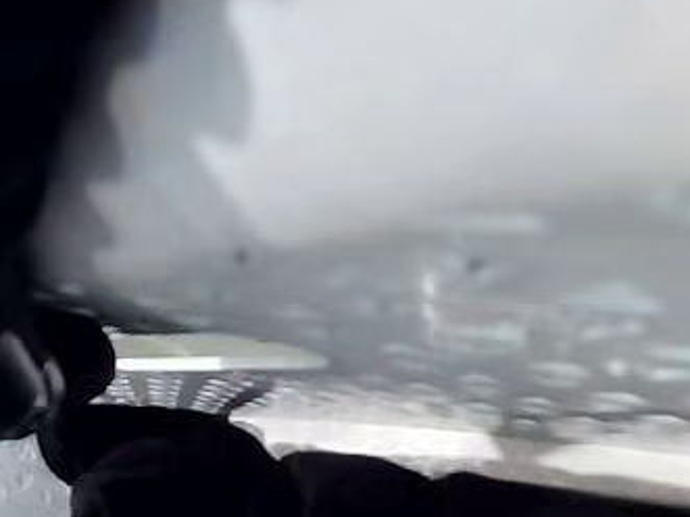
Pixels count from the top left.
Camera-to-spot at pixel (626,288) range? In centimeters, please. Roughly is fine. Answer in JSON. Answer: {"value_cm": 8}
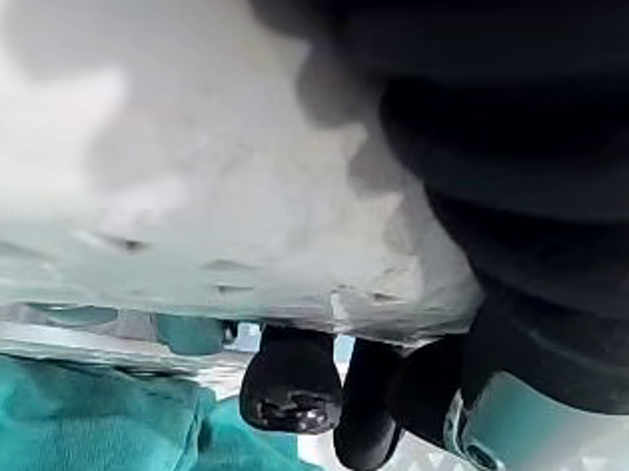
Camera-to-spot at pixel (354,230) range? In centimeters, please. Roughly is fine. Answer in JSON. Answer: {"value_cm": 7}
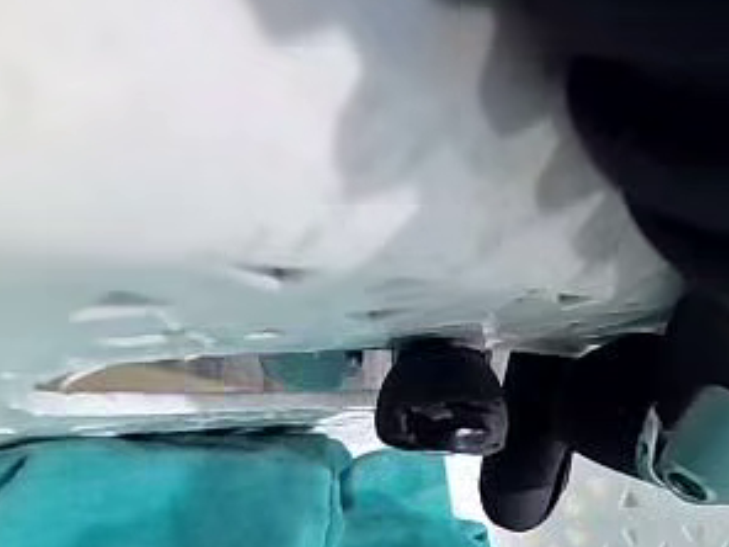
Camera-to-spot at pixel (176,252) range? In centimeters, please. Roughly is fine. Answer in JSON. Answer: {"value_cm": 7}
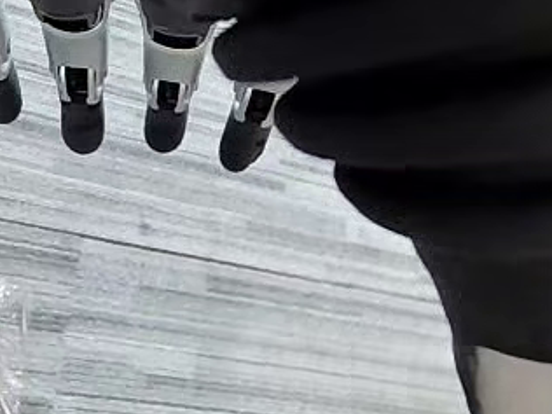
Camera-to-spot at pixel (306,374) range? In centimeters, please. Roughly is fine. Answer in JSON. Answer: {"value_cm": 69}
